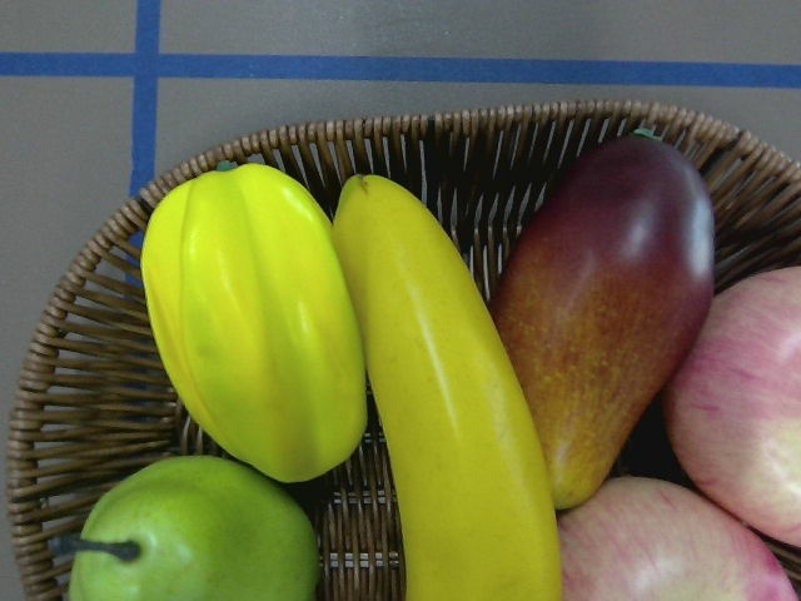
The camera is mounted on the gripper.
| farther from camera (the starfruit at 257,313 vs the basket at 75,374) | The basket |
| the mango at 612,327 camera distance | 17 centimeters |
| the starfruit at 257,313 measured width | 6 centimeters |
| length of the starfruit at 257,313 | 10 centimeters |
